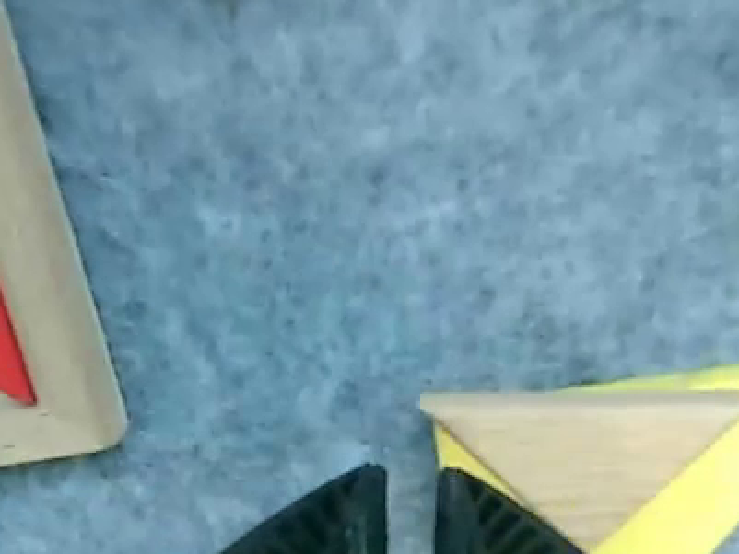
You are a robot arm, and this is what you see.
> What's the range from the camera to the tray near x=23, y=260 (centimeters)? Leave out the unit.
13.4
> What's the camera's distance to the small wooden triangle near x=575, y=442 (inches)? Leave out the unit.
4.9
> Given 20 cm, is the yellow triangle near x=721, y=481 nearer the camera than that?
Yes
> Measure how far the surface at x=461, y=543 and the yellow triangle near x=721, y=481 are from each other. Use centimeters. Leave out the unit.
4.6
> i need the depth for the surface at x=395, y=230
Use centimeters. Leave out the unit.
13.2
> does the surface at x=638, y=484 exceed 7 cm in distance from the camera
Yes
